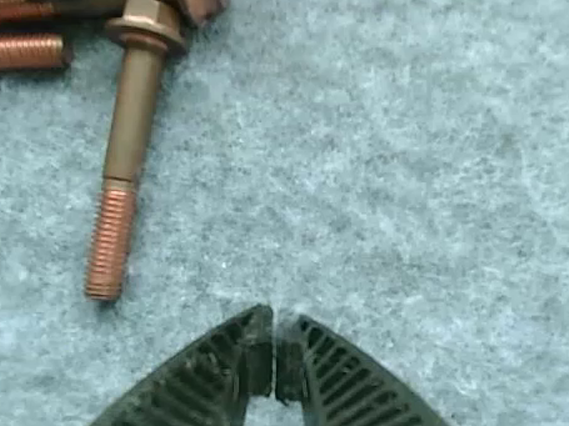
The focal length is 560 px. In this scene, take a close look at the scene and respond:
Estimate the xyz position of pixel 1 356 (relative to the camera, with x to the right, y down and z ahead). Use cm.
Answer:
(-7.0, 3.6, 14.5)

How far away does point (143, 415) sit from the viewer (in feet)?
0.303

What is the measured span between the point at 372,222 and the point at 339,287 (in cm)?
1.8

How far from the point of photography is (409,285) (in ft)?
0.447

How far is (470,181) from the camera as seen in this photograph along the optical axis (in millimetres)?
138

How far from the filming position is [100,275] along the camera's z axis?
0.454 feet

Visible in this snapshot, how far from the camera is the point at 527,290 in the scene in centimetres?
13.3

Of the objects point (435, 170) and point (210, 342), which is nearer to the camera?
point (210, 342)

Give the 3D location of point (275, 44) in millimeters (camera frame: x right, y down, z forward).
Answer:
(-2, -45, 149)

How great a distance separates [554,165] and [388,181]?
0.041 meters

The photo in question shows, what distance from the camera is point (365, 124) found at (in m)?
0.143

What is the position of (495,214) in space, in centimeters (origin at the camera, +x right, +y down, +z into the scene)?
(5.2, 0.0, 13.6)

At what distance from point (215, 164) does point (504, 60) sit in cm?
7.9

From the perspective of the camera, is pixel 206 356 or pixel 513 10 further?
pixel 513 10

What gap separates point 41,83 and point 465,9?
4.50 inches

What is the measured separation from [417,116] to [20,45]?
10.4 centimetres

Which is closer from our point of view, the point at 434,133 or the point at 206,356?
the point at 206,356

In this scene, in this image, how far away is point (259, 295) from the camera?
14.0 centimetres

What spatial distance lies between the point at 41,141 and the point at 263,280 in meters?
0.070

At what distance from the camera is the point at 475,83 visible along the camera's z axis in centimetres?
14.1

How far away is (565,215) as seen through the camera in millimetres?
135
